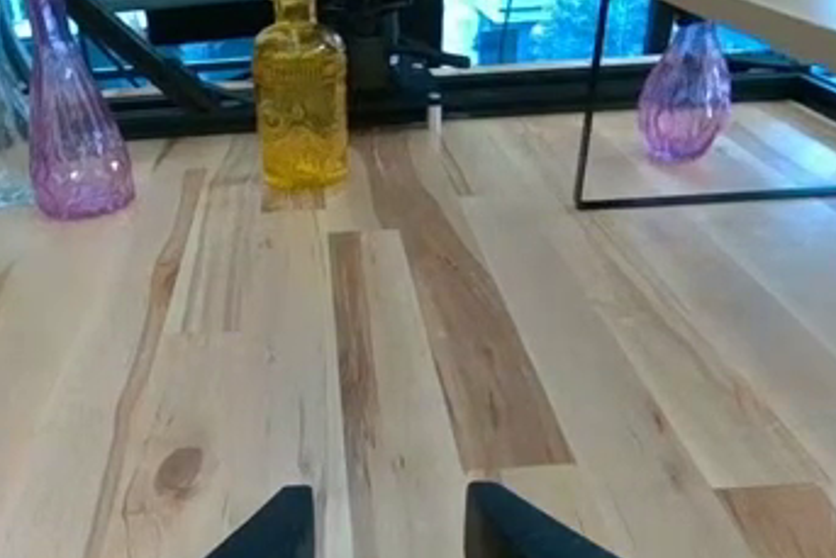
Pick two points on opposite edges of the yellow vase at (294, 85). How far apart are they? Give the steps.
Actual size ≈ 5.9 cm
Edges: (257, 87), (344, 84)
Apparent size = √((344 − 257)² + (87 − 84)²) = 87 px
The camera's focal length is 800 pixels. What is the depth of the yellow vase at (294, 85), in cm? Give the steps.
Depth = focal length × actual size / apparent size = 800 × 5.9 / 87 = 54.3 cm
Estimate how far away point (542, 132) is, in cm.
63.9
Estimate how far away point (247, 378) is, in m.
0.36
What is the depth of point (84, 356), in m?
0.39
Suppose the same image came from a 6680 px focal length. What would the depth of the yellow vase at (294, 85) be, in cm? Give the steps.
Depth = focal length × actual size / apparent size = 6680 × 5.9 / 87 = 453.0 cm
